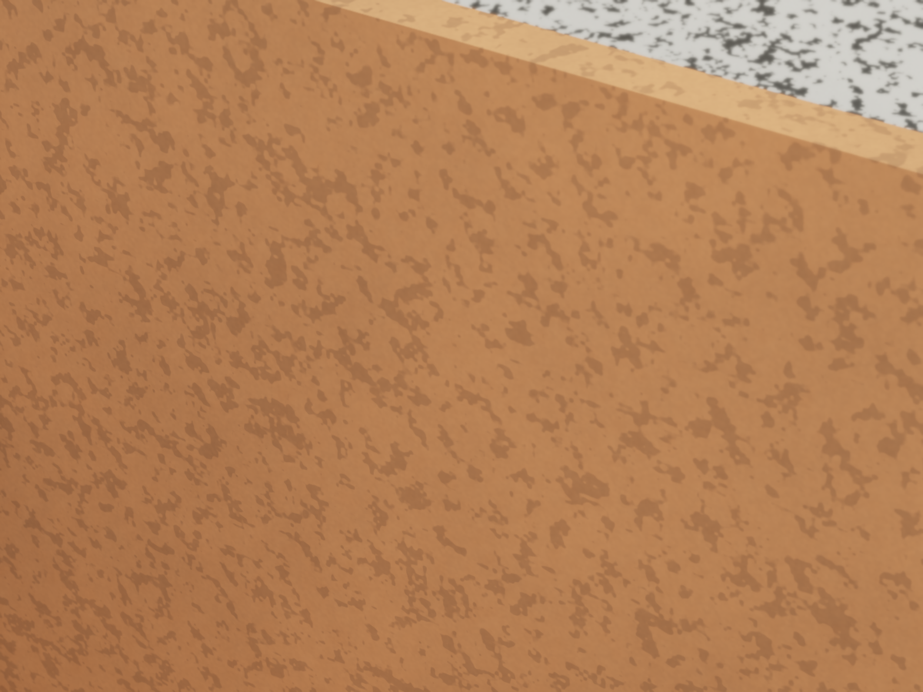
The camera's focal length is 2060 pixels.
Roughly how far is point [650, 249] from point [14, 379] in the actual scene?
About 12.5 centimetres
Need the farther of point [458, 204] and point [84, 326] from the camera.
Point [84, 326]
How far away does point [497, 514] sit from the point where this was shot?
About 26.8 centimetres
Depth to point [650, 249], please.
About 23.0 centimetres
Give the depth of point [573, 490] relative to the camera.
About 25.8 centimetres
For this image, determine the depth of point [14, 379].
About 31.5 centimetres
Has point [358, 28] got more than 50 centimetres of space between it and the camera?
No
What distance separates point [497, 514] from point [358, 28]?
About 6.8 centimetres
